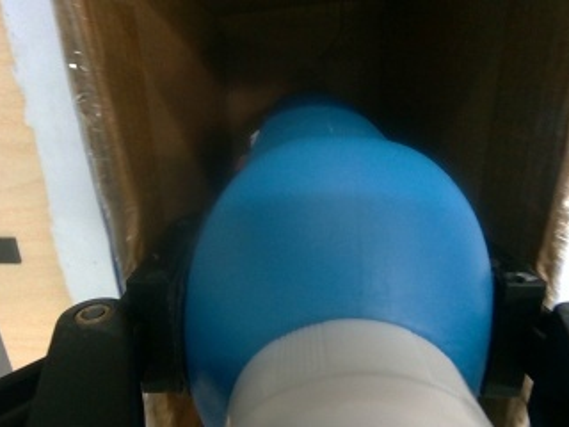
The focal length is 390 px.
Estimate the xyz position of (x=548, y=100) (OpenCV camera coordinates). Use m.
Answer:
(0.055, -0.024, 0.082)

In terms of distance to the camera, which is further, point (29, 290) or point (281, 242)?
point (29, 290)

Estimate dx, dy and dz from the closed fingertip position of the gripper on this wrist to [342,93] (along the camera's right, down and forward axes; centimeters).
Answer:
(2.7, -7.8, 11.4)

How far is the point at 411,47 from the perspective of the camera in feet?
0.559

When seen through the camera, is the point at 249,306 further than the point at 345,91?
No

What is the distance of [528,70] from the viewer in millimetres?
88

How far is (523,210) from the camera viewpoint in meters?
0.083

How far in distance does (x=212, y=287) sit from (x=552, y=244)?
0.240ft

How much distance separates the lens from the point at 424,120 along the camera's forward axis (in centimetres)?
14.9

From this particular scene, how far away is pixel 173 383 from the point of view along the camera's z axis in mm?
77

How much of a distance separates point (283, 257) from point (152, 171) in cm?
5.1

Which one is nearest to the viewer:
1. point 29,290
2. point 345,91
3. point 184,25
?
point 184,25

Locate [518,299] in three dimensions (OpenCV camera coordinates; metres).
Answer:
(0.044, 0.016, 0.074)

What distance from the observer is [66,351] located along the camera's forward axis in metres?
0.061

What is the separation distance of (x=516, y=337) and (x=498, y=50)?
7.1 centimetres

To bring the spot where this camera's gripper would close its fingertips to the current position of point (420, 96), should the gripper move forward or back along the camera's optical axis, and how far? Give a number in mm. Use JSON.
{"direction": "forward", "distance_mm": 42}

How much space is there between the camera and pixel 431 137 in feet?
0.439

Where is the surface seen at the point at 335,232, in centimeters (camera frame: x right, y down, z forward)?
(0.9, 0.3, 6.6)

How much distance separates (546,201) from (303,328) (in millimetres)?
61

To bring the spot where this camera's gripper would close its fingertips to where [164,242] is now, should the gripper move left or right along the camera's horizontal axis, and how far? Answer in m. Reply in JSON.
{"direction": "left", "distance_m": 0.033}

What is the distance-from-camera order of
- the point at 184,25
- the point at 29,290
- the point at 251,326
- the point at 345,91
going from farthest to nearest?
1. the point at 29,290
2. the point at 345,91
3. the point at 184,25
4. the point at 251,326

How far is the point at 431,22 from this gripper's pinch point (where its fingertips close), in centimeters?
9.9

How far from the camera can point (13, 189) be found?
0.886 feet

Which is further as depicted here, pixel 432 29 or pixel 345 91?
pixel 345 91

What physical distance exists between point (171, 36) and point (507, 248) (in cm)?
11.2

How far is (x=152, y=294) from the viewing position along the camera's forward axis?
0.072 metres
